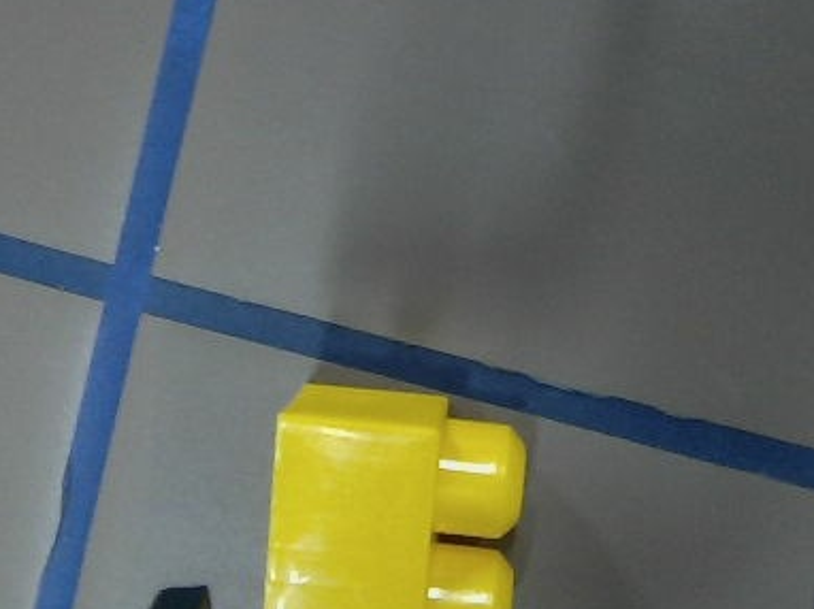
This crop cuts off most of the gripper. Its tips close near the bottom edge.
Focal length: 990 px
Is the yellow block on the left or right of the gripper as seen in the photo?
left
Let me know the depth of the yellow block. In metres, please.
0.224 m
